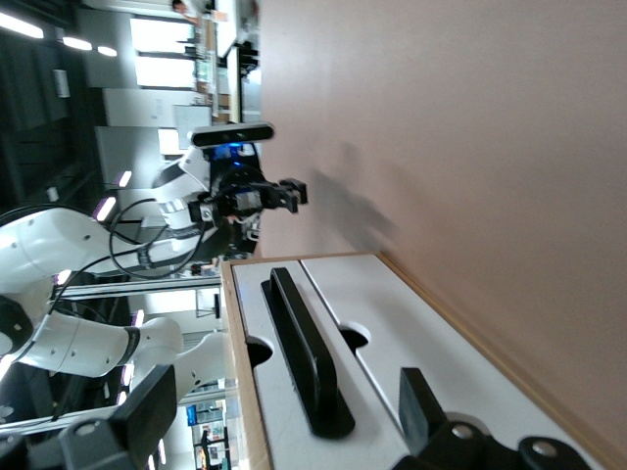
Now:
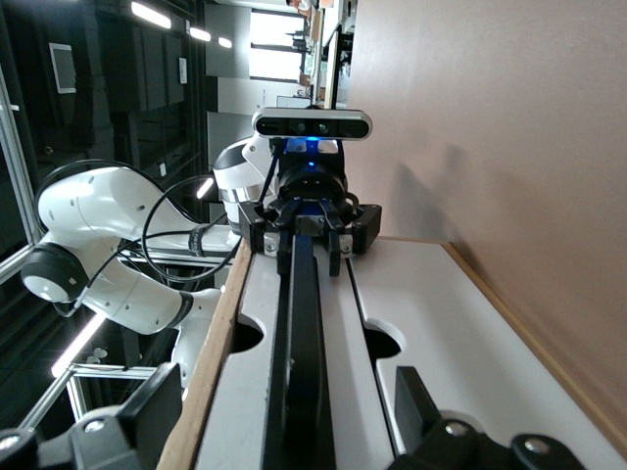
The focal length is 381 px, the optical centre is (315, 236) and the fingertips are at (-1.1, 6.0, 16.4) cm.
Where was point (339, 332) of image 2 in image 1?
[324, 335]
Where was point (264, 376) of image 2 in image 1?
[285, 375]
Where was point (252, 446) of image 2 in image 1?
[297, 418]
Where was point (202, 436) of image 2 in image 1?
[263, 419]
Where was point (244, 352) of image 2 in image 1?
[264, 362]
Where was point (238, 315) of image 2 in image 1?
[247, 337]
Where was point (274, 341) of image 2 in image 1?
[283, 350]
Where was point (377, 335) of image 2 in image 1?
[349, 333]
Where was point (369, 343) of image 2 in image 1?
[346, 339]
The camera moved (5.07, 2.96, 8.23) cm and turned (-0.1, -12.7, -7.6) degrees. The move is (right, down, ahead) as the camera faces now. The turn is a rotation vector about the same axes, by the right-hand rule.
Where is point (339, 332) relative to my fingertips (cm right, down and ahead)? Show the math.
Same point in image 1: (324, 335)
Lens distortion: small
With the camera's turn undone = (324, 335) rotated by (0.1, 12.7, 7.6) degrees = (396, 343)
Disparity in x = 396 - 339 = 57 px
Pixels from centre = 396 - 315 = 81 px
Depth = (focal length * move right - pixels from centre * move ahead) / disparity = (381 * 5.07 - 81 * 8.23) / 57 = (1931.67 - 666.63) / 57 = 1265.04 / 57 = 22.2 cm
Right of the camera = (x - centre x) * depth / focal length = (339 - 315) * 22.2 / 381 = 1.4 cm
Down from the camera = (y - centre y) * depth / focal length = (332 - 236) * 22.2 / 381 = 5.6 cm
From the fingertips = (right, down, depth) - fingertips = (1.4, 5.6, 22.2) - (-1.1, 6.0, 16.4) = (2.5, -0.4, 5.8) cm
If I closed now, would that point be between the fingertips? no
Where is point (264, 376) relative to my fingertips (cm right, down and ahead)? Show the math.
Same point in image 1: (285, 375)
Lens distortion: small
With the camera's turn undone = (285, 375) rotated by (0.1, 12.7, 7.6) degrees = (351, 375)
Disparity in x = 351 - 264 = 87 px
Pixels from centre = 351 - 315 = 36 px
Depth = (focal length * move right - pixels from centre * move ahead) / disparity = (381 * 5.07 - 36 * 8.23) / 87 = (1931.67 - 296.28) / 87 = 1635.39 / 87 = 18.8 cm
Right of the camera = (x - centre x) * depth / focal length = (264 - 315) * 18.8 / 381 = -2.5 cm
Down from the camera = (y - centre y) * depth / focal length = (376 - 236) * 18.8 / 381 = 6.9 cm
From the fingertips = (right, down, depth) - fingertips = (-2.5, 6.9, 18.8) - (-1.1, 6.0, 16.4) = (-1.4, 0.9, 2.4) cm
If I closed now, would that point be between the fingertips? no
